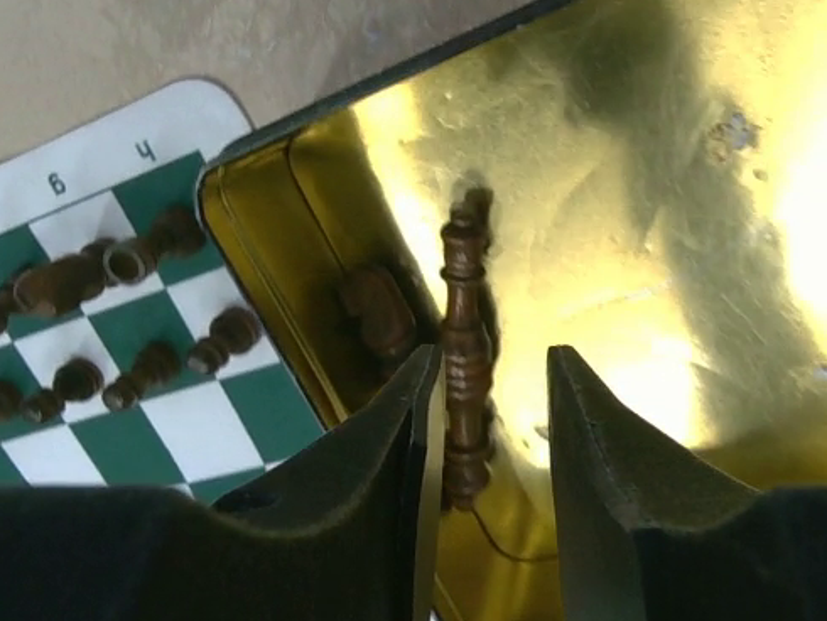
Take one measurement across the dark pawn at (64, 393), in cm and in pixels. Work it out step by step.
Physical span ≈ 2.6 cm
Opposite edges: (37, 421), (93, 365)
Span in pixels = √((93 - 37)² + (421 - 365)²) = 79 px
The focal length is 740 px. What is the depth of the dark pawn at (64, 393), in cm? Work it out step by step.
Depth = focal length · physical span / span in pixels = 740 · 2.6 / 79 = 24.4 cm
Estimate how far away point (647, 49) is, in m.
0.189
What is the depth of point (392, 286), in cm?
21.9
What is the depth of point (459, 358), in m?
0.216
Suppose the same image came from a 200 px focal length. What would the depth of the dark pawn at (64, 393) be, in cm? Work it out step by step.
Depth = focal length · physical span / span in pixels = 200 · 2.6 / 79 = 6.6 cm
